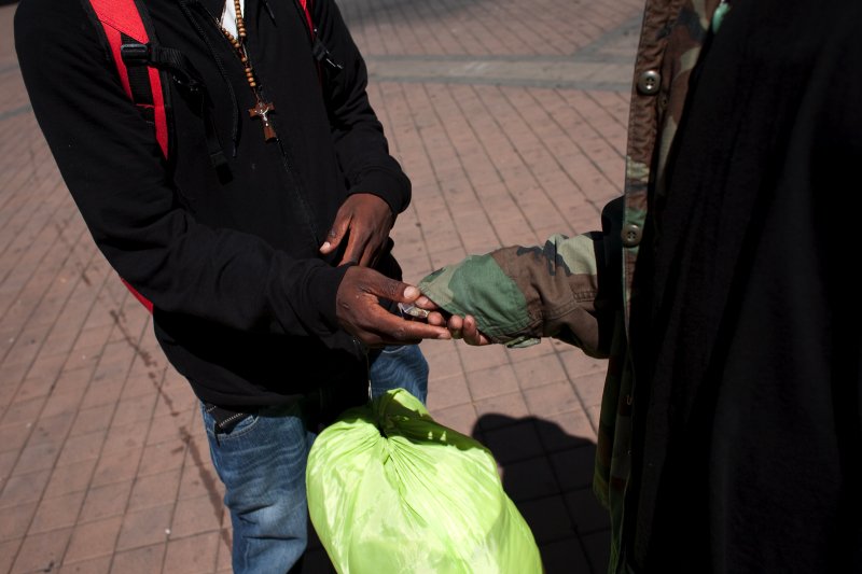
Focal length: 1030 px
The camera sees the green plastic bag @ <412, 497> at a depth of 57 in.
